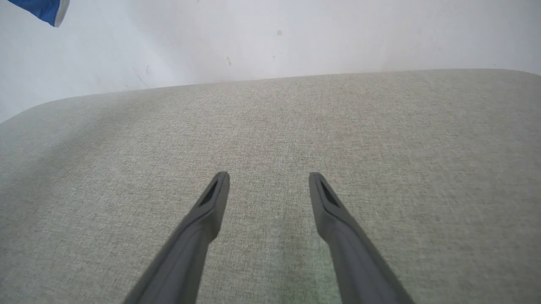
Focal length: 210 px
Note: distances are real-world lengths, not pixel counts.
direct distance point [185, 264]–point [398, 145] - 18.8 cm.
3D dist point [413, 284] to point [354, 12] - 43.4 cm.
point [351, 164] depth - 17.2 cm.
